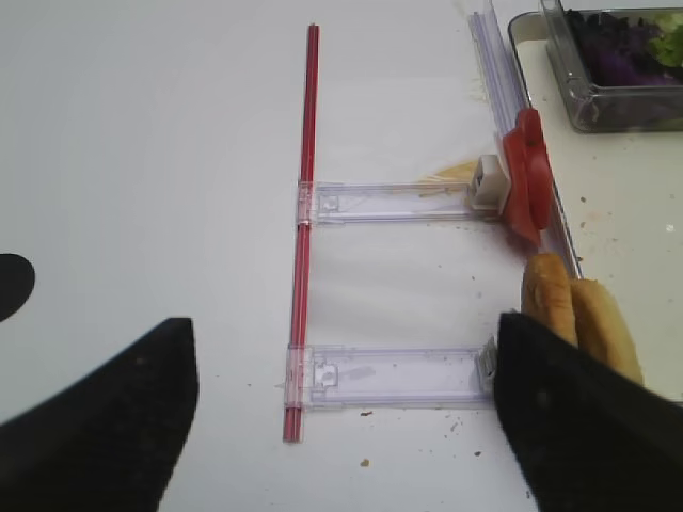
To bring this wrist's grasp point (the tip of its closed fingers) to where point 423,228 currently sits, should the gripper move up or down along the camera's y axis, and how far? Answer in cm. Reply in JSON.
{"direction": "up", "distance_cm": 3.0}

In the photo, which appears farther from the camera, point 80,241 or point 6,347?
point 80,241

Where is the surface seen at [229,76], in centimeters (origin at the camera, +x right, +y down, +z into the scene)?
(-10.7, -14.7, 49.7)

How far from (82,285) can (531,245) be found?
0.33 m

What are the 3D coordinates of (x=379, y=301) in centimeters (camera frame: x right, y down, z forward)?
(2.5, 4.8, 36.1)

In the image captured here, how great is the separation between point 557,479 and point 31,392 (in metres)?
0.34

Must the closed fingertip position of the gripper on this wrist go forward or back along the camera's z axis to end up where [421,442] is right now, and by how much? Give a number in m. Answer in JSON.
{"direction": "forward", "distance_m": 0.189}

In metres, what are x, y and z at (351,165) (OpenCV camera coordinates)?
(0.007, -0.054, 0.430)

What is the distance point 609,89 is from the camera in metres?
0.40

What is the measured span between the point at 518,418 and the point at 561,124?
391 millimetres

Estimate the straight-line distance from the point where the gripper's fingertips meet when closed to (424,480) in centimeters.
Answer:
21.6

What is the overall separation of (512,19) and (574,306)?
1.085 ft

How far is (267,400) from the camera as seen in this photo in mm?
326

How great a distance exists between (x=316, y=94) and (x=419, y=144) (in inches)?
4.34

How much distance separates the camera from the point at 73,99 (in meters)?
0.49

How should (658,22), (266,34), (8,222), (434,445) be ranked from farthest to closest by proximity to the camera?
(266,34)
(658,22)
(8,222)
(434,445)

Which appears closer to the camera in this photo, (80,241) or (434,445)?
(434,445)

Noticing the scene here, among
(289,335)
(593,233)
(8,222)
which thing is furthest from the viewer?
(8,222)

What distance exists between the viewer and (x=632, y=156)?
422mm

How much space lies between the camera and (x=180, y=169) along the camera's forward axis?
435 millimetres

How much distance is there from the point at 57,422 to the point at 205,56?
49.2cm

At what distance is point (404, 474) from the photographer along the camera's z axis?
0.987ft

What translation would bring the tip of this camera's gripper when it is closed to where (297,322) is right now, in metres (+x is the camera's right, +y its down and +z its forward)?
(-0.032, 0.034, 0.233)

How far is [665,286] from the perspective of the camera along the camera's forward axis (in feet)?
1.17

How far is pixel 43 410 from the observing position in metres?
0.08

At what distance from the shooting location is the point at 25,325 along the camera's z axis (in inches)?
14.22
